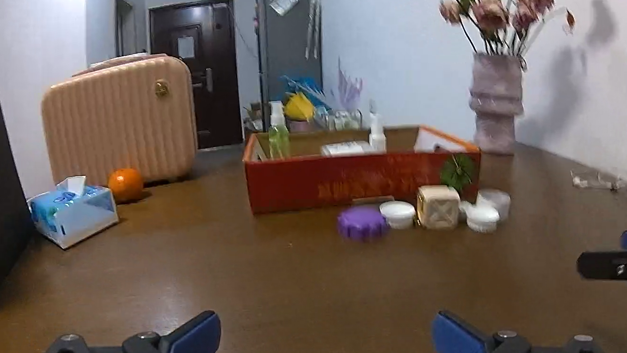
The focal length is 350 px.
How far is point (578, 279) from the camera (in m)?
0.282
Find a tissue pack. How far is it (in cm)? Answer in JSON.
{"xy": [74, 210], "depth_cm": 38.5}
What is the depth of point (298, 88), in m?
2.722
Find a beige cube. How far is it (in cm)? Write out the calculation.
Location: (437, 207)
Edge pixels: (438, 185), (438, 230)
Size in the image = 230 − 185 = 45 px
Real size ≈ 5.2 cm
Distance = focal length × real size / size in the image = 350 × 5.2 / 45 = 40.4 cm
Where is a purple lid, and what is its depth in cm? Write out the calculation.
Location: (362, 224)
Edge pixels: (336, 223), (387, 223)
Size in the image = 387 − 336 = 51 px
Real size ≈ 5.7 cm
Distance = focal length × real size / size in the image = 350 × 5.7 / 51 = 39.1 cm
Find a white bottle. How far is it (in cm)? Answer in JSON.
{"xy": [377, 134], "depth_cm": 60.7}
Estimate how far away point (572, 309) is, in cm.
24.3
